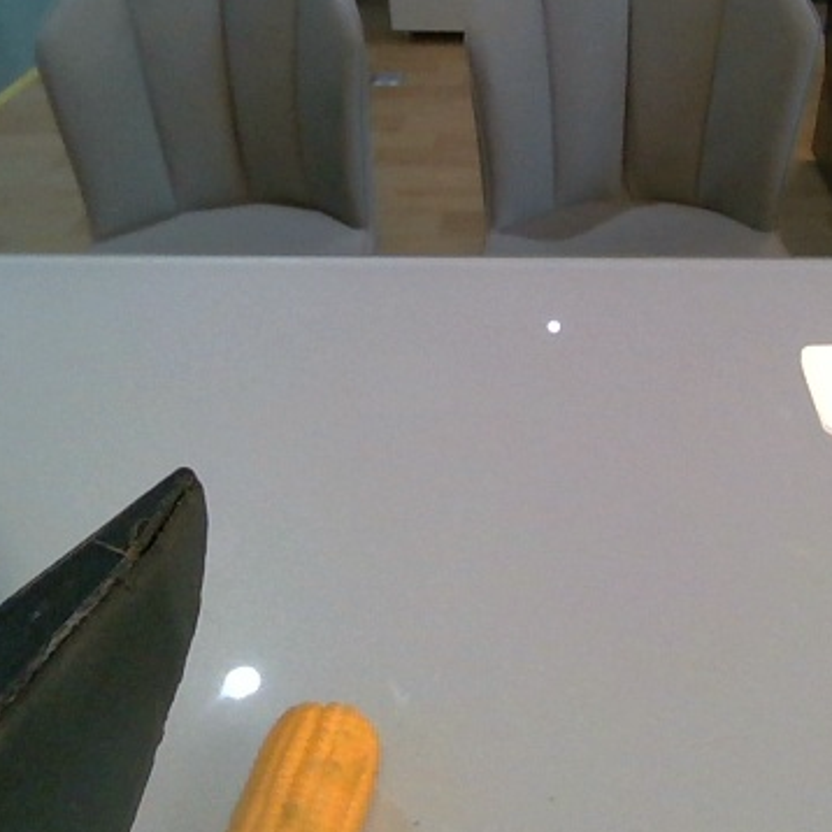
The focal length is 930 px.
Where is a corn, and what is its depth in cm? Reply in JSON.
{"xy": [310, 789], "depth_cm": 36.2}
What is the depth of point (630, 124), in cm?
129.8
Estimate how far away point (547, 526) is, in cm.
55.9
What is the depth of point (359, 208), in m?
1.335
